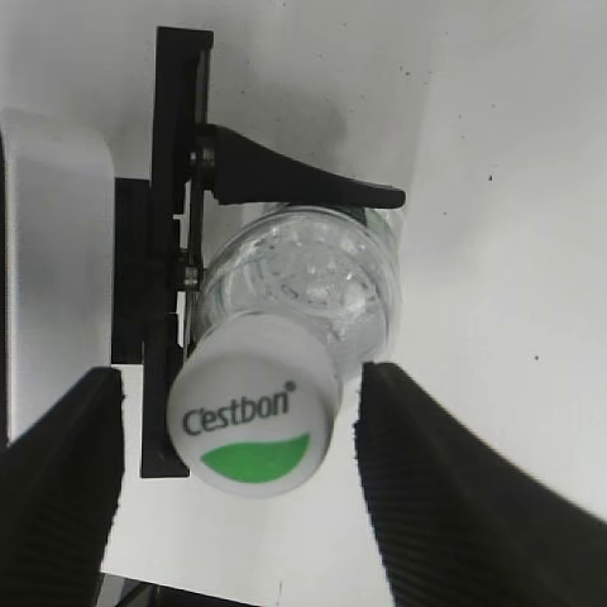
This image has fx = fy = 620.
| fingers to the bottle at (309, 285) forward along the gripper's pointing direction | 1.9in |
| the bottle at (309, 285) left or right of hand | Right |
